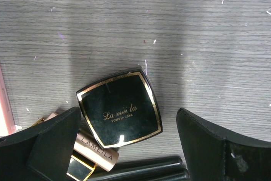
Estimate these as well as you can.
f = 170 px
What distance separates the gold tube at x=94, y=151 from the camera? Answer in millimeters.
160 mm
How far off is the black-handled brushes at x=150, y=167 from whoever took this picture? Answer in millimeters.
174 mm
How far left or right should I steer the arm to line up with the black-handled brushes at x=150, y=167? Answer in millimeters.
right by 24 mm
